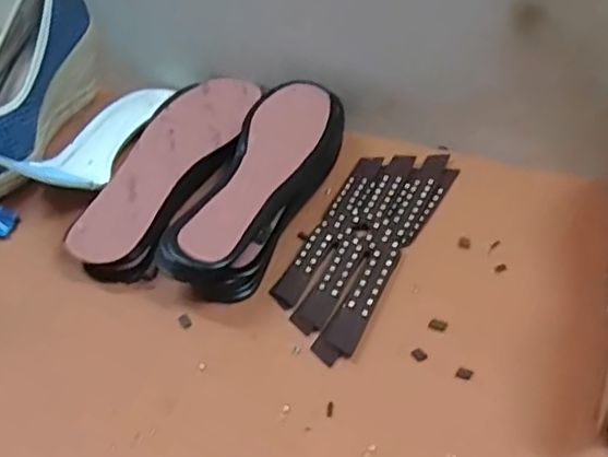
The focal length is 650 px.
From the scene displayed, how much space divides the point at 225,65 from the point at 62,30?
0.188m

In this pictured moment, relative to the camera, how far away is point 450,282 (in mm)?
468

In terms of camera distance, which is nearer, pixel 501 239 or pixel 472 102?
pixel 501 239

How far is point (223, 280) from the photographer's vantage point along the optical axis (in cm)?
44.9

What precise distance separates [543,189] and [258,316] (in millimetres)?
261

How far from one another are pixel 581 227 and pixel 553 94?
0.371 feet

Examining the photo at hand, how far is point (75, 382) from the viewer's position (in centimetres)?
41.6

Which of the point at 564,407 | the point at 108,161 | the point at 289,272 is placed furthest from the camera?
the point at 108,161

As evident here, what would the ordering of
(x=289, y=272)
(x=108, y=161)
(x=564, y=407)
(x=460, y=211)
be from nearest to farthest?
(x=564, y=407)
(x=289, y=272)
(x=460, y=211)
(x=108, y=161)

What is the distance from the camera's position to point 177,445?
384mm

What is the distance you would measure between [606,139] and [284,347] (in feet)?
1.045

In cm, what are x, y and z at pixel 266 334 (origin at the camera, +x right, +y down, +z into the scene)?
(-2.5, 7.1, 43.9)

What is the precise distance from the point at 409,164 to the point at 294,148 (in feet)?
0.362

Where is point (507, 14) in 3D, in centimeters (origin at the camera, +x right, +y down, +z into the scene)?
(15.6, -16.4, 49.8)

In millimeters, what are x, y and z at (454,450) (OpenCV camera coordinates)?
(87, 128, 375)

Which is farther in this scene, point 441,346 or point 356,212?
point 356,212

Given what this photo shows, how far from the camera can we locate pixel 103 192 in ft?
1.651

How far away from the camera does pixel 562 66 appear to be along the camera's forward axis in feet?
1.672

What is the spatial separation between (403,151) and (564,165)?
14.0 cm

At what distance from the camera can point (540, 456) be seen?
0.372 meters

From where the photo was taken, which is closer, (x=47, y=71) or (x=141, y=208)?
(x=141, y=208)

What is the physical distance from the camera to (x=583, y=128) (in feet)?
1.757

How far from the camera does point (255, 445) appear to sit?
38.2 cm
